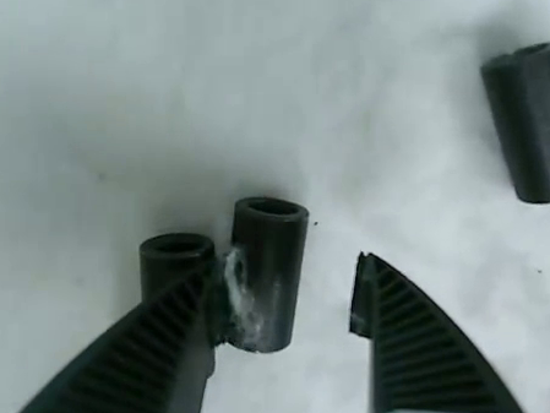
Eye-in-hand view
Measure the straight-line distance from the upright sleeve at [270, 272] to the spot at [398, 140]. About 1.9 in.
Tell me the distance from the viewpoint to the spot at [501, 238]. About 5.7 in.
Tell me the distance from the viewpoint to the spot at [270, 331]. About 5.0 in.
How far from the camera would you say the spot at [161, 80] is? About 5.2 in.
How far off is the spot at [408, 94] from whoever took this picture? About 5.3 in.
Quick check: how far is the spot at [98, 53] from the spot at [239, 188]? About 1.8 in.
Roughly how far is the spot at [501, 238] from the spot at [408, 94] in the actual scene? About 1.8 in.
